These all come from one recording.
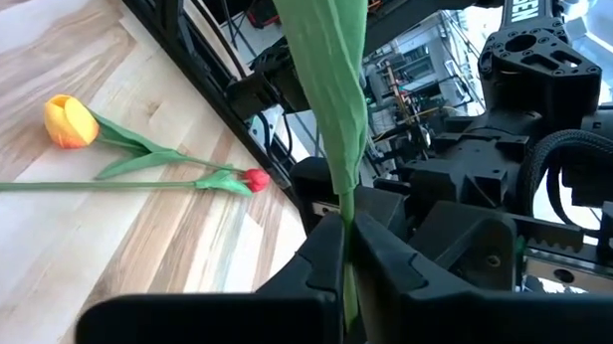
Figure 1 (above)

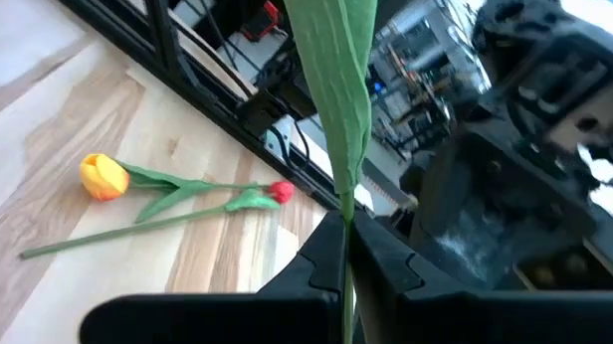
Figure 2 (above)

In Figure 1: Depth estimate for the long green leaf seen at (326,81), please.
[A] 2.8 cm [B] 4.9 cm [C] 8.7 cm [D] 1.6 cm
C

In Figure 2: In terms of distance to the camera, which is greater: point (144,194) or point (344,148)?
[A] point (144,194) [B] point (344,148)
A

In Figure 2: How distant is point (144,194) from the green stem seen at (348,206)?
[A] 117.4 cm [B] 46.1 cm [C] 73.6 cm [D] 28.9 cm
D

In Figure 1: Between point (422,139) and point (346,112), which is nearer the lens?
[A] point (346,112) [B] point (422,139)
A

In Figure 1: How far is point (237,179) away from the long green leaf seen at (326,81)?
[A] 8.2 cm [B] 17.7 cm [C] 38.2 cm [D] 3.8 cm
C

